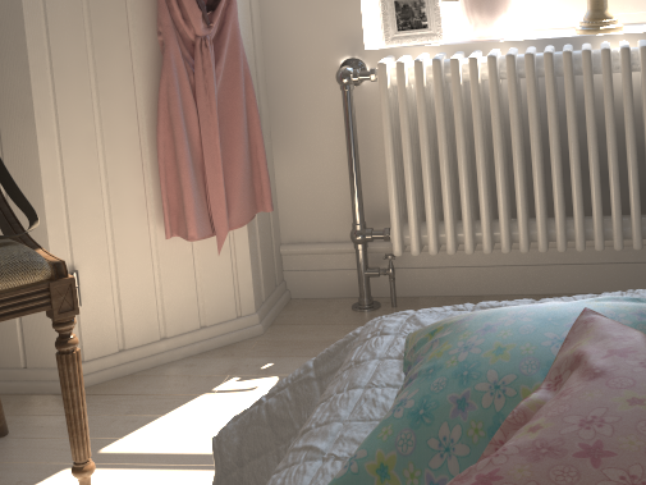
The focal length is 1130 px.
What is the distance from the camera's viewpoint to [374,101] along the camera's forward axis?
3.09 metres

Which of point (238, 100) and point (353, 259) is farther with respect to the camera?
point (353, 259)

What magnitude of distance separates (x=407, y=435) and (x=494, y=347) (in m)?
0.12

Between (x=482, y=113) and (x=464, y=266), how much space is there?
46 centimetres

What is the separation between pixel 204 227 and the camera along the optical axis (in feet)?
9.25

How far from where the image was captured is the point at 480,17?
2998mm

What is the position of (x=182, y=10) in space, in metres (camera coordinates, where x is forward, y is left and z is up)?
(2.71, 0.34, 0.56)

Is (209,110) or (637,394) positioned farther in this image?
(209,110)

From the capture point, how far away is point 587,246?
3054 mm

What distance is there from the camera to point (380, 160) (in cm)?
314

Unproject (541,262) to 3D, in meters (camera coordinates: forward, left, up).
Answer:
(3.10, -0.59, -0.05)

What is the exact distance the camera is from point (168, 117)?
2.74 m

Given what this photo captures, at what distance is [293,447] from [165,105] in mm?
1629

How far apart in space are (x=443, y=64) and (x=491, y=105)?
17 cm

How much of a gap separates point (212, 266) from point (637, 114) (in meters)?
1.17

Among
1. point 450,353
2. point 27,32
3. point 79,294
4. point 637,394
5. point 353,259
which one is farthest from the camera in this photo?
point 353,259

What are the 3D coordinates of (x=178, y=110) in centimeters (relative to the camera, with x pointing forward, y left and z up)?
(272, 35, 31)

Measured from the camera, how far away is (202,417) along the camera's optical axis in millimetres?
2566

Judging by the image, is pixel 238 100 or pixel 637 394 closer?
pixel 637 394

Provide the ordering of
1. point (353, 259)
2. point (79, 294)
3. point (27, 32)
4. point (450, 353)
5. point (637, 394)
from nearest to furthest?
point (637, 394), point (450, 353), point (27, 32), point (79, 294), point (353, 259)

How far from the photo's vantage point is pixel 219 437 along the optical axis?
1606 millimetres

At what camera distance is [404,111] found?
2914 millimetres

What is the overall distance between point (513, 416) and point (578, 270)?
7.34 ft
